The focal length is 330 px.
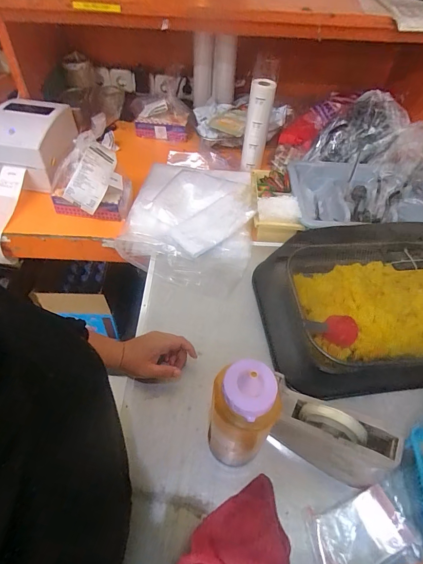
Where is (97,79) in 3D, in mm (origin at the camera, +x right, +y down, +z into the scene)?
(-445, -793, 1296)

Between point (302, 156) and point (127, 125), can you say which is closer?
point (302, 156)

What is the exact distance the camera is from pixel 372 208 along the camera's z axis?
866 millimetres

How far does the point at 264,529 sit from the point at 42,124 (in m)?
1.013

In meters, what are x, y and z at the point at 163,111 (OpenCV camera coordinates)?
(-0.170, -0.597, 1.160)

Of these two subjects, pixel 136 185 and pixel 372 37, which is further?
pixel 136 185

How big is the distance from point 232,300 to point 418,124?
2.121ft

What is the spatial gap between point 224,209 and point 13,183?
0.556 m

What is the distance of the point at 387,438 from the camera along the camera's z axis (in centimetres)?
45.9

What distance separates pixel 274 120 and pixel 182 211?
0.492 m

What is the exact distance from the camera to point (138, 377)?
1.899 feet

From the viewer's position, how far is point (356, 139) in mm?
923

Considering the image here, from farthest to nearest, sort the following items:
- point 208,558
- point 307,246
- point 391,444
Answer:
point 307,246
point 391,444
point 208,558

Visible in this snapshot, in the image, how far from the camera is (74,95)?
1.236m

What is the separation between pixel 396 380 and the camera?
58.8 centimetres

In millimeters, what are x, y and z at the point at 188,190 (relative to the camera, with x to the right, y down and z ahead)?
(-64, -253, 917)

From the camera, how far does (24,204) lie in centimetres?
97.7

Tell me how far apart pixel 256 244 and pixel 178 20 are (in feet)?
1.995

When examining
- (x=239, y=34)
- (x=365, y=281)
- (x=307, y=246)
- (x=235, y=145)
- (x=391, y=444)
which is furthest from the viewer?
(x=235, y=145)

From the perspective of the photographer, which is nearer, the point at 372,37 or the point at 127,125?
the point at 372,37

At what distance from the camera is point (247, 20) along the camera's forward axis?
834 mm

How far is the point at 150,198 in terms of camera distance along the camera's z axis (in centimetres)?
86.3

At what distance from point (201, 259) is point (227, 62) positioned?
2.533ft
